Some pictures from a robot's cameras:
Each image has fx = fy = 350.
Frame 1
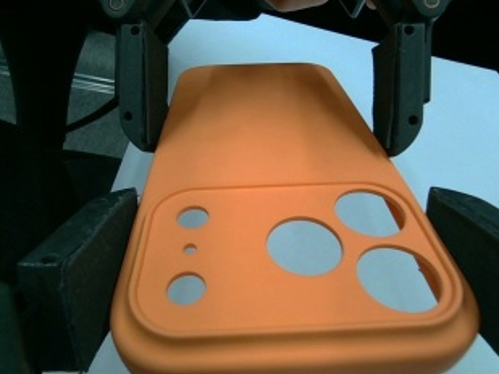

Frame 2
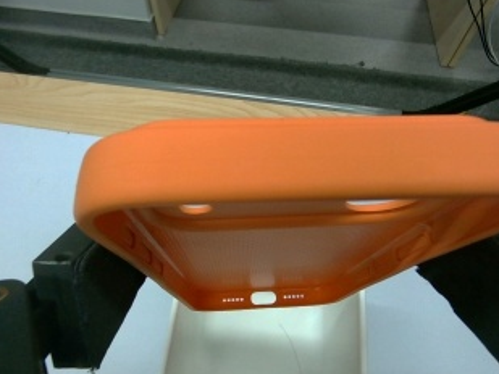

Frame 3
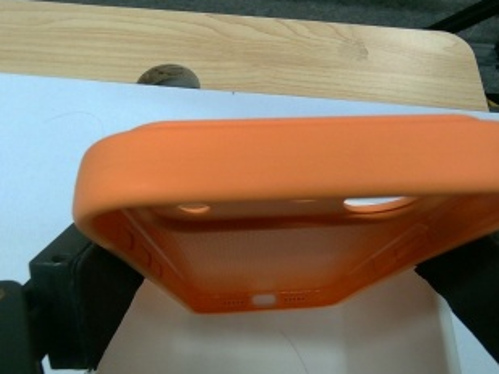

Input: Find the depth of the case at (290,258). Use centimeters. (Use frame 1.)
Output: ~22.8 cm
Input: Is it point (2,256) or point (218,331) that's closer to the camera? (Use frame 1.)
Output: point (218,331)
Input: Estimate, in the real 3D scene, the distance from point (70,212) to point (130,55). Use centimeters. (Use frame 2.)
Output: ~130.5 cm
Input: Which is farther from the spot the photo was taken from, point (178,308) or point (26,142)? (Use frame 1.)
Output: point (26,142)
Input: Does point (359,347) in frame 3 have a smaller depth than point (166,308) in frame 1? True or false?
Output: false
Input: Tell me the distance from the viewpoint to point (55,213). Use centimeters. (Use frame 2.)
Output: ~31.3 cm
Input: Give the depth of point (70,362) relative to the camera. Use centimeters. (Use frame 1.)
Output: ~6.1 cm
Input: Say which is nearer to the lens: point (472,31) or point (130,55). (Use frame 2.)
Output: point (472,31)
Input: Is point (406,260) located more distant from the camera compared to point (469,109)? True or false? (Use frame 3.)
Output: false
